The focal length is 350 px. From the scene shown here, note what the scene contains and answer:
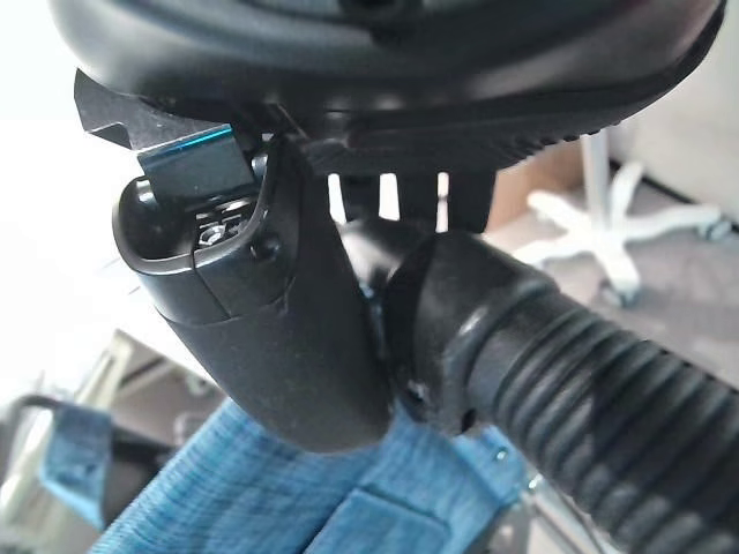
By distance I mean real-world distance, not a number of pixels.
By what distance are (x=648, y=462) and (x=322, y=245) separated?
0.203 feet

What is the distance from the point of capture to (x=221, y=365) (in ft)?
0.210

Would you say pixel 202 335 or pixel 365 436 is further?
pixel 365 436

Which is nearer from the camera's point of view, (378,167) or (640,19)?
(640,19)

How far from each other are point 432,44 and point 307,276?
0.039 meters

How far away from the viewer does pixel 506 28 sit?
4.4 cm

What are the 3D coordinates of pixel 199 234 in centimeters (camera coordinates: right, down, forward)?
(-2.7, -0.9, 5.6)

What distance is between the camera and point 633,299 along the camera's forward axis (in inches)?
32.48

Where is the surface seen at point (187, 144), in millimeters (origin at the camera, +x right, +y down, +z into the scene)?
(-27, -22, 52)

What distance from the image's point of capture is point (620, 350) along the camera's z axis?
0.061m

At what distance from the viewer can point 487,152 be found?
0.066 m

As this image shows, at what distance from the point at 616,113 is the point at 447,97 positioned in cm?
2.9

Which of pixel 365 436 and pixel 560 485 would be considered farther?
pixel 365 436

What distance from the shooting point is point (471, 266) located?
3.06 inches

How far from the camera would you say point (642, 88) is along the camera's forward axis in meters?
0.054

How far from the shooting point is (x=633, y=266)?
847mm

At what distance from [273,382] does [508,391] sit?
0.149ft

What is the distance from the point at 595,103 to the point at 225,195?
0.201 feet

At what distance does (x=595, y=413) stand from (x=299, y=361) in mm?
51

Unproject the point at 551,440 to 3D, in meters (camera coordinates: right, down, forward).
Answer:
(0.032, 0.027, 0.061)

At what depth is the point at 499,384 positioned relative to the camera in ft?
0.226
